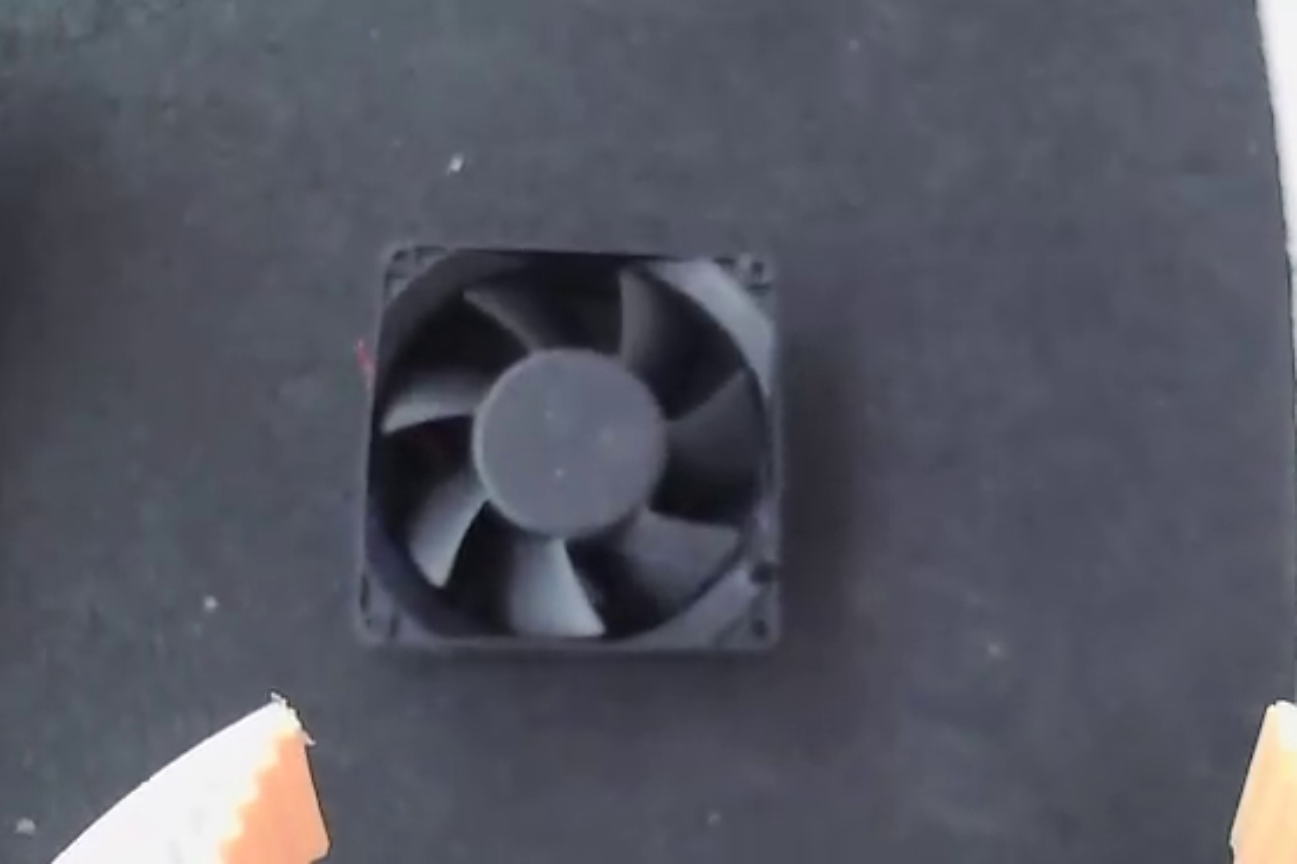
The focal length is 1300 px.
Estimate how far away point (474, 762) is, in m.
0.297
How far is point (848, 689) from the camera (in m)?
0.319
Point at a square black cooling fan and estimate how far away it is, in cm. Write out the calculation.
Location: (574, 434)
Opposite edges: (365, 445), (777, 457)
Apparent span = √((777 - 365)² + (457 - 445)²) = 412 px
True span ≈ 9.3 cm
Distance from the camera = focal length × true span / apparent span = 1300 × 9.3 / 412 = 29.3 cm
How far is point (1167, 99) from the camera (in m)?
0.374
